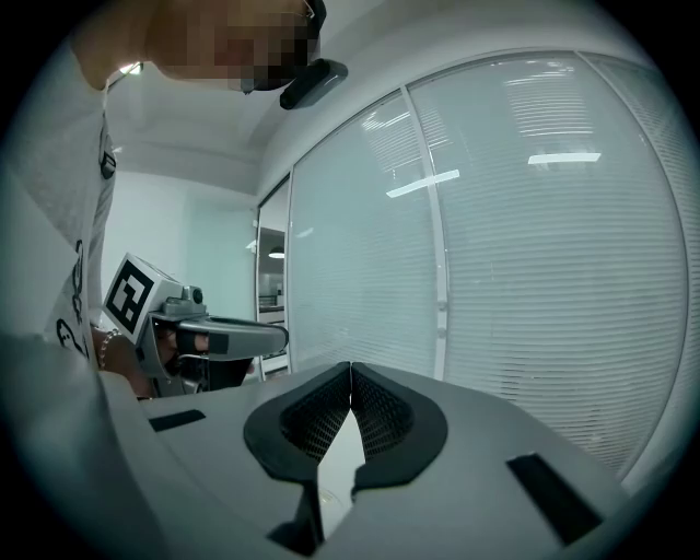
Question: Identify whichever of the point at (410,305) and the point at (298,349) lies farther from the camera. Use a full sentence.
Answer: In terms of distance to the camera, between the point at (410,305) and the point at (298,349) the larger belongs to the point at (298,349).

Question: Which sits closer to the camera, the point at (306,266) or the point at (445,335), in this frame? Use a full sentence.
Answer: Between the point at (306,266) and the point at (445,335), the lens is nearest to the point at (445,335).

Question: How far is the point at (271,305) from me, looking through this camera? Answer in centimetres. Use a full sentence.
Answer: The distance from the camera to the point at (271,305) is 245.7 cm.

